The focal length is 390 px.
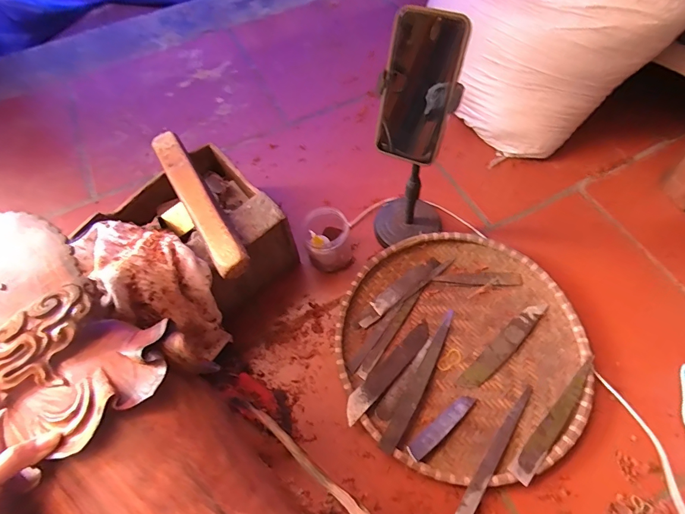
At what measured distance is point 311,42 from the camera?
94.3cm

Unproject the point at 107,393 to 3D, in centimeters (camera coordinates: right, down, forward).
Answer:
(-19.7, 11.4, 32.8)

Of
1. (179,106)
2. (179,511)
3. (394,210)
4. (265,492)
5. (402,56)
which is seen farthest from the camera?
(179,106)

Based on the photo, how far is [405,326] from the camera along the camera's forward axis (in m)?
0.585

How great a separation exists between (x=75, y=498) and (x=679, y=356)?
726 millimetres

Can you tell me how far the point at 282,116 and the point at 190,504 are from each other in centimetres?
72.0

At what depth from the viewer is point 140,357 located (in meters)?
0.357

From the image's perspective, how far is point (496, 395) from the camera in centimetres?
52.8

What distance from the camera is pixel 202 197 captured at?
0.524 metres

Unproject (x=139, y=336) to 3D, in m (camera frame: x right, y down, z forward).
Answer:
(-0.192, 0.075, 0.371)

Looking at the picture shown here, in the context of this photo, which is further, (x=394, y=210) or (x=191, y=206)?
(x=394, y=210)

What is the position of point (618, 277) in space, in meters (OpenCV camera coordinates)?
(0.414, 0.031, 0.588)

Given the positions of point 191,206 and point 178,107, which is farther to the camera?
point 178,107

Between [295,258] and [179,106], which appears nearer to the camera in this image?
[295,258]

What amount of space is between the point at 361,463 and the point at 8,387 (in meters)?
0.384

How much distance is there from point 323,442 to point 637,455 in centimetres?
39.7

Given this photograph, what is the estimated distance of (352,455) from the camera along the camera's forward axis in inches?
19.98

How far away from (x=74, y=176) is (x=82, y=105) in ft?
0.582

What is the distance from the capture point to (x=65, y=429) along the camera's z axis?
0.324 metres

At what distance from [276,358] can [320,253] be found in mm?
169

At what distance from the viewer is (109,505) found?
0.308 meters

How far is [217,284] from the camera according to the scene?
22.75 inches

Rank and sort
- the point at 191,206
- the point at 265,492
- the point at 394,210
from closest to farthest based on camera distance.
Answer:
the point at 265,492
the point at 191,206
the point at 394,210
